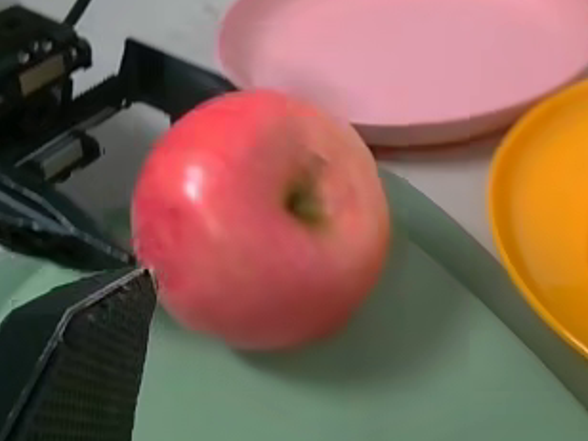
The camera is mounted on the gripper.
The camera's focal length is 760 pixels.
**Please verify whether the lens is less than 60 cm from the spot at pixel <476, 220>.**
Yes

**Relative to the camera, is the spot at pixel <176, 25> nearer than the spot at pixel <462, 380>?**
No

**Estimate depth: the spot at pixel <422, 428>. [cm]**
22.1 cm or so.

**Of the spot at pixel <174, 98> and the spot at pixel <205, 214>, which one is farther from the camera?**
The spot at pixel <174, 98>, I'd say.

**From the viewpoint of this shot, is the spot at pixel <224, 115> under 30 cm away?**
Yes

